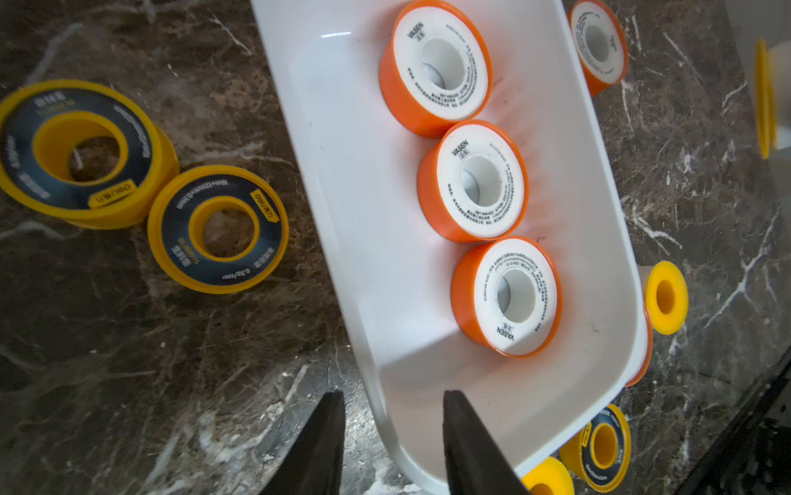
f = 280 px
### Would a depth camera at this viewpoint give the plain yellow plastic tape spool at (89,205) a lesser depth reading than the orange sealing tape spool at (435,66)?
yes

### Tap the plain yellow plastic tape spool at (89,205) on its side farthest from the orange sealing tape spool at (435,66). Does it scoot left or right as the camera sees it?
right

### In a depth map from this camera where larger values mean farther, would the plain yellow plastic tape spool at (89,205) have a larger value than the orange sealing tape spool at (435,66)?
no

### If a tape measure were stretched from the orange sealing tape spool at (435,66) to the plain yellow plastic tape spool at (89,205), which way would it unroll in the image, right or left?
left

